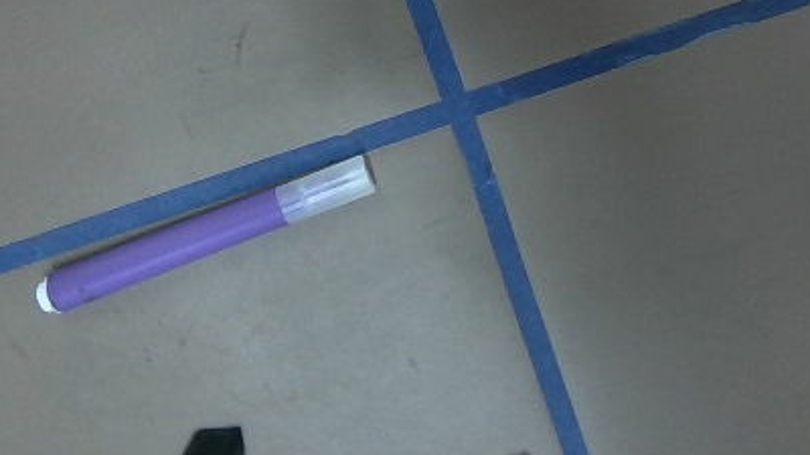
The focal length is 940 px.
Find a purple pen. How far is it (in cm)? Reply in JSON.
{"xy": [227, 225], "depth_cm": 34.6}
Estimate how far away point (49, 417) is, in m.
0.355
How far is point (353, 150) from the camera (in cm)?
35.4
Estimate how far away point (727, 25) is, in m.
0.361
